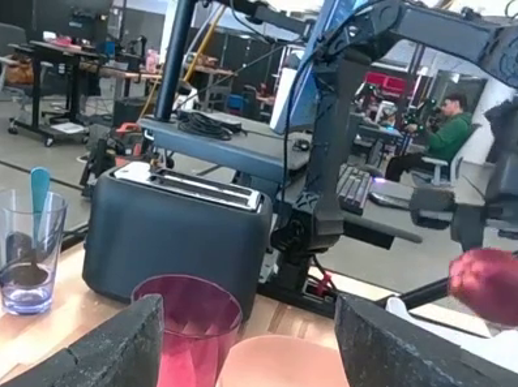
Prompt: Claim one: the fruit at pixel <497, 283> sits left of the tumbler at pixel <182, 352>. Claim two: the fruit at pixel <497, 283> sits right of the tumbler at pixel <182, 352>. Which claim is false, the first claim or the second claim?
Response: the first claim

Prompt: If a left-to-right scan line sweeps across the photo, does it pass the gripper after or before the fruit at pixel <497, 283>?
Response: before

